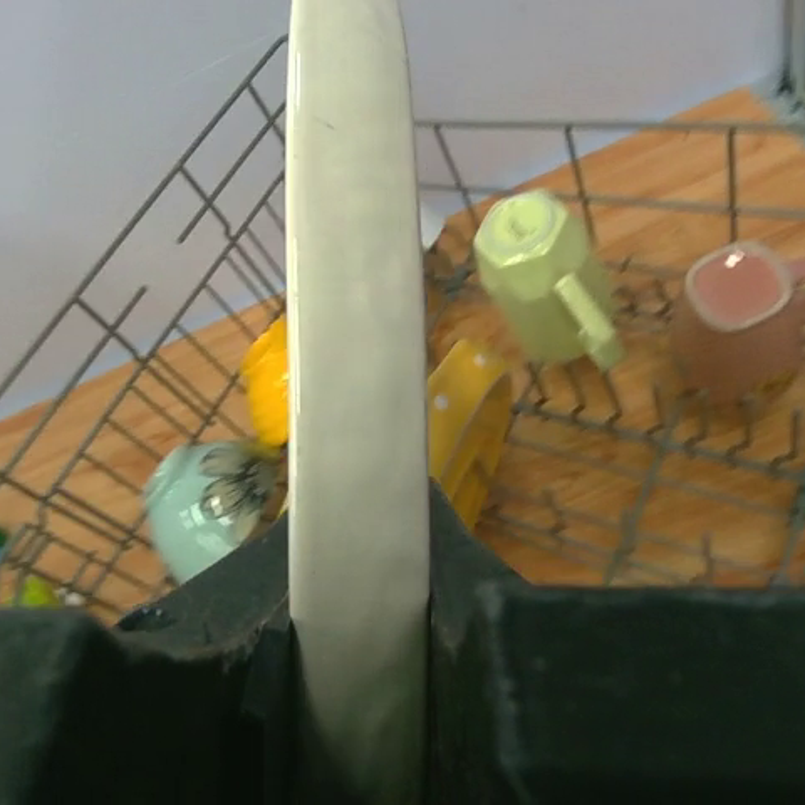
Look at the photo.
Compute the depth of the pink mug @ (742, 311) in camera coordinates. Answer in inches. 15 inches
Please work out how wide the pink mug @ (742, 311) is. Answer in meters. 0.08 meters
